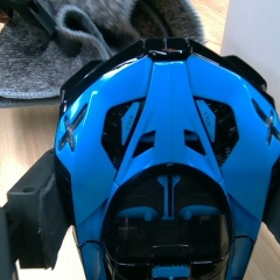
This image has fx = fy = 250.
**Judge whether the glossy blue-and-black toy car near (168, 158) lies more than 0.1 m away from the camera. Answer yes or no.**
No.

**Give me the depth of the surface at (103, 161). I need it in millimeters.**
Maybe 70 mm.

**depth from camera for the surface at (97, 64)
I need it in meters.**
0.074 m from the camera.

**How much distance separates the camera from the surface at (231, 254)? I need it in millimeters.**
The surface at (231, 254) sits about 79 mm away.

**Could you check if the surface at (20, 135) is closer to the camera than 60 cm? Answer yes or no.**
Yes.

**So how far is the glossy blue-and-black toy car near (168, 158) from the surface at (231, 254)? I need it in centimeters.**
Estimated: 3.8 cm.

